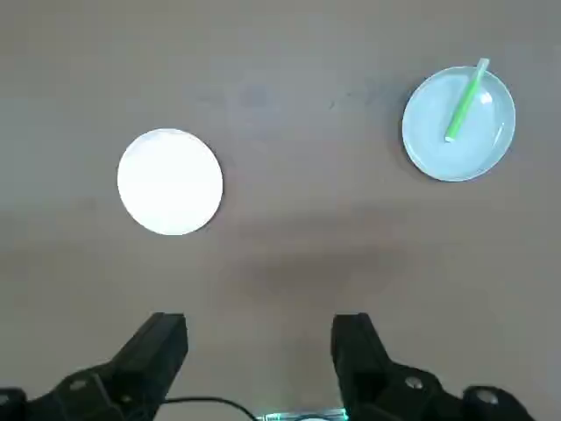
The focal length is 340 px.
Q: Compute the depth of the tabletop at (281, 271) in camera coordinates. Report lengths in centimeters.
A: 62.6 cm
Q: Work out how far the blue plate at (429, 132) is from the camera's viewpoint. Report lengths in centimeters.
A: 57.0 cm
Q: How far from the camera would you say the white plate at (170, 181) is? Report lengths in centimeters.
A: 59.9 cm
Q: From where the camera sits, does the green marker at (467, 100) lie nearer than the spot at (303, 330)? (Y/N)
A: Y
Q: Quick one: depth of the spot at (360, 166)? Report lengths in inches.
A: 23.2 in
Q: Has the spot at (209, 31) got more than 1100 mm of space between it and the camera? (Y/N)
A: N
